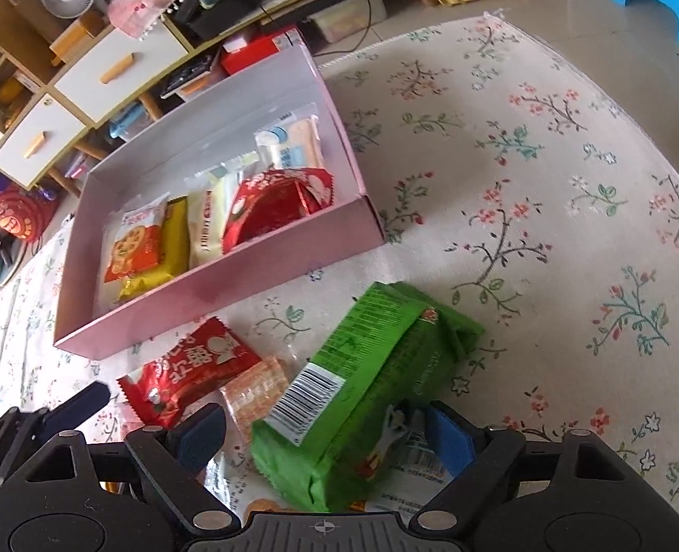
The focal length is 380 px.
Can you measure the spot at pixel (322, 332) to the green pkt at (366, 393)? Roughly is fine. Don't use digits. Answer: eight centimetres
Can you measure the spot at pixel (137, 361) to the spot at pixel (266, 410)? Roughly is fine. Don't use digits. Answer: thirteen centimetres
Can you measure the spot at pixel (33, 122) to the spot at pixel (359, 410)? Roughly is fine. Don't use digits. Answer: one hundred twenty-five centimetres
